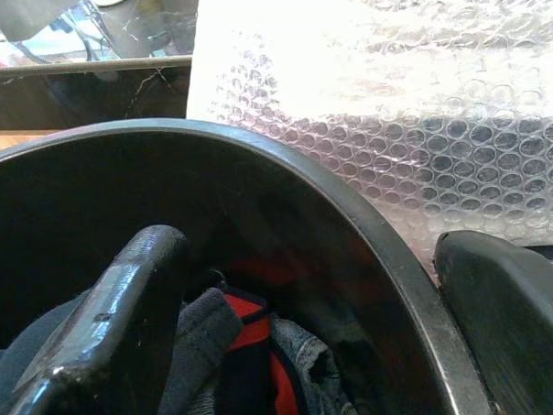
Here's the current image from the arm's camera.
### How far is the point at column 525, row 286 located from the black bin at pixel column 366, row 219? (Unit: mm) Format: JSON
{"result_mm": 58}

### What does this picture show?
It shows a view down into a round black container with dark, denim-like and red fabric inside, next to a sheet of bubble wrap.

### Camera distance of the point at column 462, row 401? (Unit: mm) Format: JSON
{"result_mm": 78}

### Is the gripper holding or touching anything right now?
The gripper doesn't appear to be holding anything.

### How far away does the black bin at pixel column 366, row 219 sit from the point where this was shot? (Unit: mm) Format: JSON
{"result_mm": 122}

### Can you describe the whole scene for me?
A large, round black container fills much of the view, with crumpled dark, denim-like and red cloth at the bottom. Two black gripper fingers reach in from the lower edge and the right side, one of them over the inside of the container. Behind it lies shiny bubble wrap, and a dark marbled surface is visible at the upper left.

